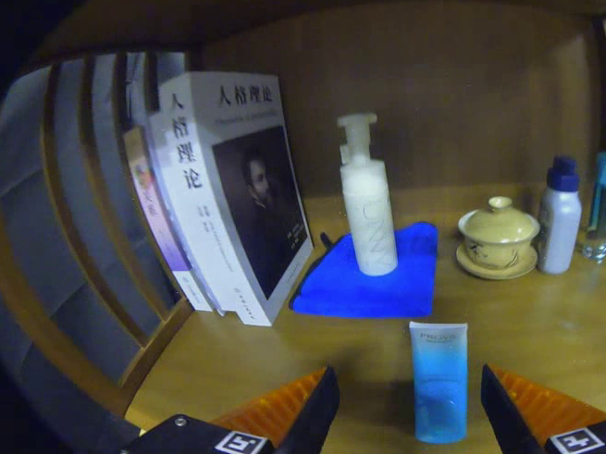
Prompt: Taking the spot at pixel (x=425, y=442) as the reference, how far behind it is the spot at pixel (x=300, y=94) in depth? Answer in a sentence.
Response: My estimate is 203 millimeters.

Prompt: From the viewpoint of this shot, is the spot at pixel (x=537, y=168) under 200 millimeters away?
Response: no

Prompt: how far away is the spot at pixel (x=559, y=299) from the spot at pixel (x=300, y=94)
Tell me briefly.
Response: Somewhere around 383 millimeters.

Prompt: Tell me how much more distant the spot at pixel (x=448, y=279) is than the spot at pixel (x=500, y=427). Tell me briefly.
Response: Just about 204 millimeters.

